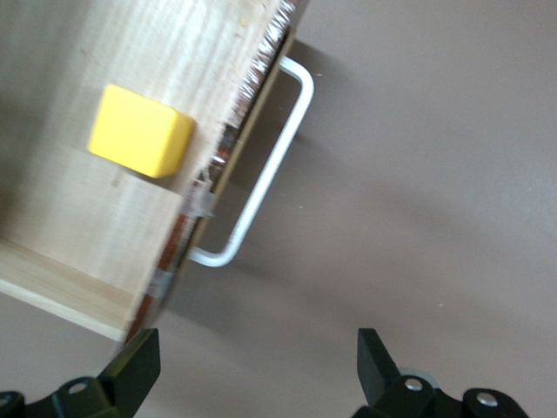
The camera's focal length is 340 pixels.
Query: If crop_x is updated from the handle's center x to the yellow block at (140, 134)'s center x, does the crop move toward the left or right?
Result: left
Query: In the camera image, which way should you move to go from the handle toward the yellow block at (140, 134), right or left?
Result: left
